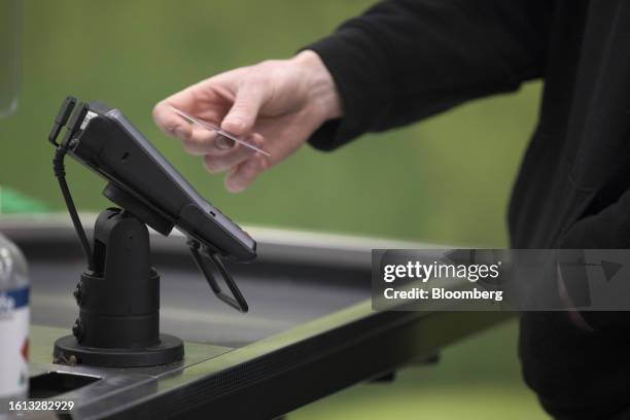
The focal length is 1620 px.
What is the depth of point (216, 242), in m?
1.21
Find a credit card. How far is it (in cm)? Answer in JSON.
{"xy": [218, 131], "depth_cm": 132.8}
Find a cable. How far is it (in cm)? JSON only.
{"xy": [70, 203], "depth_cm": 120.4}
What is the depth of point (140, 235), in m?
1.18
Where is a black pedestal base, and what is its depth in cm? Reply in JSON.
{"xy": [118, 355], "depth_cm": 116.9}
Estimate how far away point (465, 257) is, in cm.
131.6
